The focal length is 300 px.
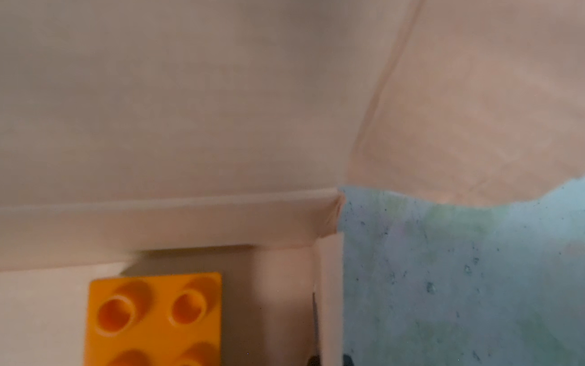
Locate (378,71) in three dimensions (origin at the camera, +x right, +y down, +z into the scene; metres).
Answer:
(0.014, -0.017, 0.049)

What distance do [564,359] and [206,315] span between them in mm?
153

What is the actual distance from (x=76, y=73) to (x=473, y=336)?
0.481ft

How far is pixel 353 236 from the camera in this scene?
0.12 m

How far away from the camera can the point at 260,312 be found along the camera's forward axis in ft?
0.34

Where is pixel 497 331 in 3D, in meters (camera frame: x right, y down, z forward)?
(0.089, 0.060, 0.118)

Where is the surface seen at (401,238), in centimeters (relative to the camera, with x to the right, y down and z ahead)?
(4.7, 2.3, 12.4)

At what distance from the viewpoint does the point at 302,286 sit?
108mm

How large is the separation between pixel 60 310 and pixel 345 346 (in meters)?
0.09

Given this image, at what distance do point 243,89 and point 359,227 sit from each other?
0.09 meters

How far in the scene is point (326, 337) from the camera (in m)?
0.08

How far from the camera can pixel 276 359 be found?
0.10 metres

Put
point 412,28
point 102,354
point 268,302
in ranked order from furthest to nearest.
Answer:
point 268,302 → point 102,354 → point 412,28

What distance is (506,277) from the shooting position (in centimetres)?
12.5

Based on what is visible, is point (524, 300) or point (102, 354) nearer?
point (102, 354)

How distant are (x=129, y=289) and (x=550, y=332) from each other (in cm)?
16.7

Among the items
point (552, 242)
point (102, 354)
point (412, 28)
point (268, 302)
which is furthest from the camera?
point (552, 242)

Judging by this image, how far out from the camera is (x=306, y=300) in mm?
107

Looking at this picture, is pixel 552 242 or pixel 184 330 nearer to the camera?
pixel 184 330

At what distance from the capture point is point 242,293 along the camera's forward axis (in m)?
0.10

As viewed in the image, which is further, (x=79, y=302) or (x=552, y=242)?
(x=552, y=242)

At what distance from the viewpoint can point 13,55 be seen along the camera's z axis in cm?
4.5
